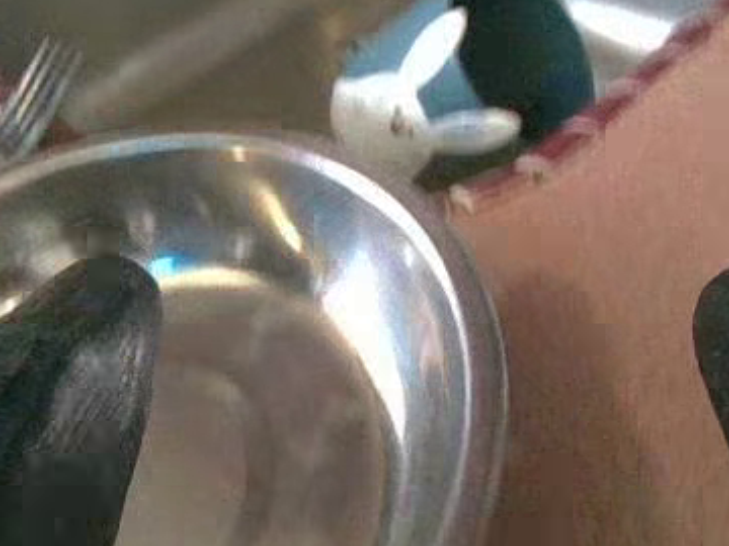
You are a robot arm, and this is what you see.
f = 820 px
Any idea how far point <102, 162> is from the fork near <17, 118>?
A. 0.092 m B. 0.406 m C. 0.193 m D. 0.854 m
A
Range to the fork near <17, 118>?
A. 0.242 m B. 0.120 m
A
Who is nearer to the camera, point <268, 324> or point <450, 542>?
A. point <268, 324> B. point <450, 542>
B
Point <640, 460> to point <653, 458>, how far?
0.002 m
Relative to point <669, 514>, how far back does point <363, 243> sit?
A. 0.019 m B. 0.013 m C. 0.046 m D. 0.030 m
D
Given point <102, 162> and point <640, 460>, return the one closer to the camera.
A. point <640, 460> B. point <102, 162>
A
